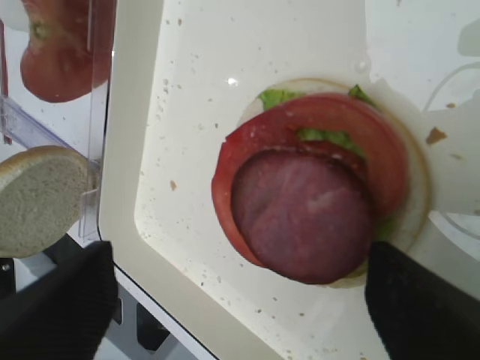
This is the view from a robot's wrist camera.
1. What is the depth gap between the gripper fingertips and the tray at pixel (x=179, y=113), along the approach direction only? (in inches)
About 5 in
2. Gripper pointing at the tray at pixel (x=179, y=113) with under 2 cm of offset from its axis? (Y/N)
N
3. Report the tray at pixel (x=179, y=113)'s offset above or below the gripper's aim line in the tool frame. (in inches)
Up by 1 in
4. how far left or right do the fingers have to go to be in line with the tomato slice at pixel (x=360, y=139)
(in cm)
Right by 4 cm
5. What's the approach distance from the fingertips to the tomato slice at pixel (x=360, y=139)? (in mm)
About 27 mm
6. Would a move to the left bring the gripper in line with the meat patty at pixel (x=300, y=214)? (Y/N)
N
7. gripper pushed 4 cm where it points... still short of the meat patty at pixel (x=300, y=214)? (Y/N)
N
